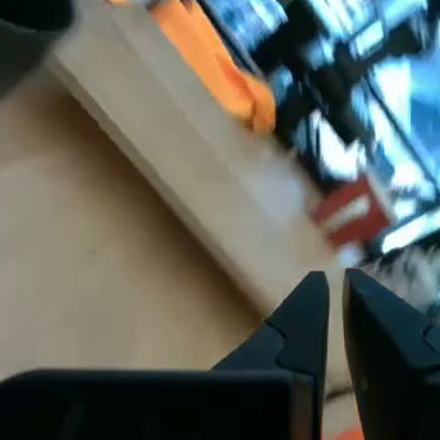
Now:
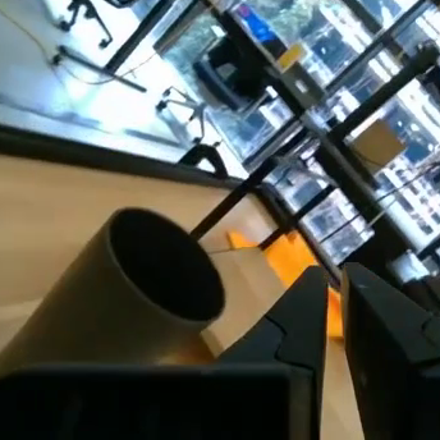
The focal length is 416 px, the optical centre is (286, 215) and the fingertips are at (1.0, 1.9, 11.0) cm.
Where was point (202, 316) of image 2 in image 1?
[42, 24]
